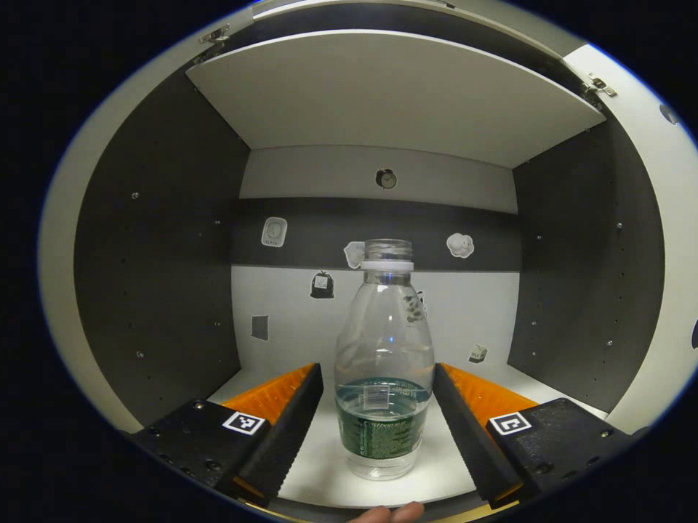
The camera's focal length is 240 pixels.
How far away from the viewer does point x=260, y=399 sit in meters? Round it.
Point x=260, y=399 sits about 0.10 meters away.
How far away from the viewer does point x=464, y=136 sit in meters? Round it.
Point x=464, y=136 sits about 0.27 meters away.
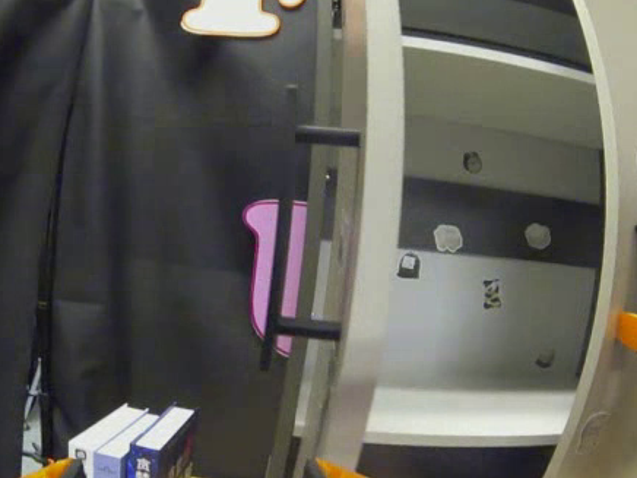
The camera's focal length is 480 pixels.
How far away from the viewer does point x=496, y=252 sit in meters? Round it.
Point x=496, y=252 sits about 0.71 meters away.
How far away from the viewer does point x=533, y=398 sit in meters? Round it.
Point x=533, y=398 sits about 0.57 meters away.
